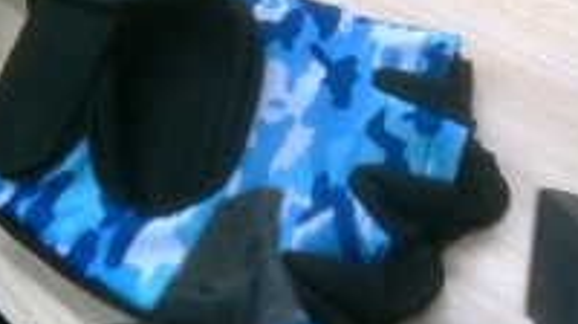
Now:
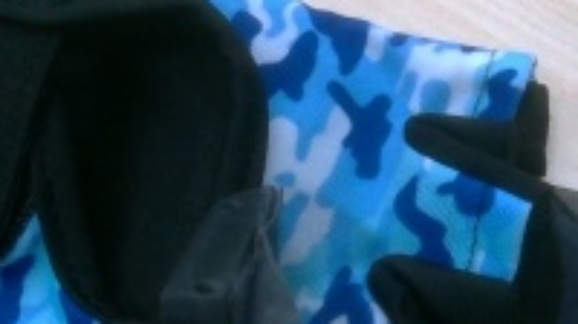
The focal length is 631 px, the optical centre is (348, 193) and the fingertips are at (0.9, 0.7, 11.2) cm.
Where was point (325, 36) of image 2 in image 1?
[308, 13]
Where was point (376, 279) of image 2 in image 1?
[355, 182]
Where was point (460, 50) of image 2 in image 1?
[407, 28]
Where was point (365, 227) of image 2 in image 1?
[341, 142]
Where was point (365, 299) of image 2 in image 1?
[348, 196]
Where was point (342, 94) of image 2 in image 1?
[320, 52]
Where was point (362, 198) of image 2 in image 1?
[338, 121]
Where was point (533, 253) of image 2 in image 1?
[470, 163]
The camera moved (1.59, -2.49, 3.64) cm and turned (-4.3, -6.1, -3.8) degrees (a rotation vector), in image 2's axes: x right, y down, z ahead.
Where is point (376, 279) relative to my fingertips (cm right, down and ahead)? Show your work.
Same point in image 1: (355, 182)
Lens distortion: small
Corrected for the turn = (355, 182) rotated by (4.3, 6.1, 3.8) degrees = (425, 137)
Disparity in y = 137 - 279 = -142 px
Pixels from centre = 137 - 193 = -56 px
Depth = (focal length × move down - pixels from centre × move ahead) / disparity = (631 × (-2.49) - (-56) × 3.64) / (-142) = (-1571.19 - (-203.84)) / (-142) = -1367.35 / (-142) = 9.6 cm
Right of the camera = (x - centre x) × depth / focal length = (376 - 348) × 9.6 / 631 = 0.4 cm
Down from the camera = (y - centre y) × depth / focal length = (279 - 193) × 9.6 / 631 = 1.3 cm
From the fingertips = (right, down, depth) - fingertips = (0.4, 1.3, 9.6) - (0.9, 0.7, 11.2) = (-0.5, 0.6, -1.6) cm
Is that point where the fingertips would close? yes
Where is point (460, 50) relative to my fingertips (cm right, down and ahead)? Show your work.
Same point in image 1: (407, 28)
Lens distortion: small
Corrected for the turn = (407, 28) rotated by (4.3, 6.1, 3.8) degrees = (491, -20)
Disparity in y = -20 - 50 = -70 px
Pixels from centre = -20 - 193 = -213 px
Depth = (focal length × move down - pixels from centre × move ahead) / disparity = (631 × (-2.49) - (-213) × 3.64) / (-70) = (-1571.19 - (-775.32)) / (-70) = -795.87 / (-70) = 11.4 cm
Right of the camera = (x - centre x) × depth / focal length = (460 - 348) × 11.4 / 631 = 2.0 cm
Down from the camera = (y - centre y) × depth / focal length = (50 - 193) × 11.4 / 631 = -2.6 cm
From the fingertips = (right, down, depth) - fingertips = (2.0, -2.6, 11.4) - (0.9, 0.7, 11.2) = (1.1, -3.3, 0.2) cm
Is that point where the fingertips would close? no
